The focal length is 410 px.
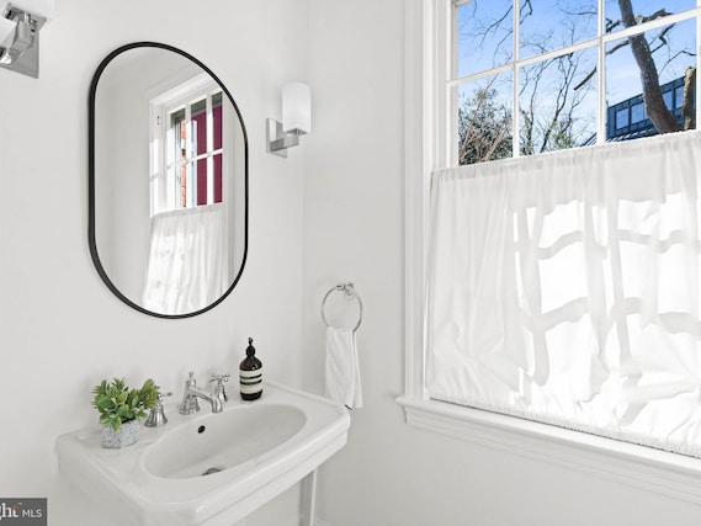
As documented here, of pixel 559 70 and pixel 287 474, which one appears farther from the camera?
pixel 559 70

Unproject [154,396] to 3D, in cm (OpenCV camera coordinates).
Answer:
(-54, 37, 113)

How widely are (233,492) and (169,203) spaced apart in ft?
2.93

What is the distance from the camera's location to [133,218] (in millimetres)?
1245

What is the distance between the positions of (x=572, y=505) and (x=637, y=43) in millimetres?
1416

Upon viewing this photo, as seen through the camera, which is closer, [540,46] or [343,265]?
[540,46]

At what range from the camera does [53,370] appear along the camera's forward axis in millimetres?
1093

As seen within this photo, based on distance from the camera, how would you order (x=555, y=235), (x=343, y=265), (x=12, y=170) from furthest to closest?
(x=343, y=265) > (x=555, y=235) > (x=12, y=170)

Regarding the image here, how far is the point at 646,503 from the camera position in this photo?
44.7 inches

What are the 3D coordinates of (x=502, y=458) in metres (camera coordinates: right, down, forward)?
(0.51, 0.65, 1.36)

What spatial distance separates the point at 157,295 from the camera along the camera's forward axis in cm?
130

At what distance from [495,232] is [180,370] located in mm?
1151

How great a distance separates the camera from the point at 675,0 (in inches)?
45.7

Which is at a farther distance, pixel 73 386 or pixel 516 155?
pixel 516 155

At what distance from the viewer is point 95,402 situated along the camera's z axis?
1053mm

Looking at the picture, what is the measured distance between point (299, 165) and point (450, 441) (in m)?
1.28

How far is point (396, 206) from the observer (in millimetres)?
1566

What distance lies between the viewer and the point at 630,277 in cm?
114

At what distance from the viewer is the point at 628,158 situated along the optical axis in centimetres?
114

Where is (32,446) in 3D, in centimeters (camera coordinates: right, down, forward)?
(-81, 47, 106)

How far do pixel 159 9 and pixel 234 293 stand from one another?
98 cm

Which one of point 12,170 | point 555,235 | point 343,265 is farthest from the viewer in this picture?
point 343,265

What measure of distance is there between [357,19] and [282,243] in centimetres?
97
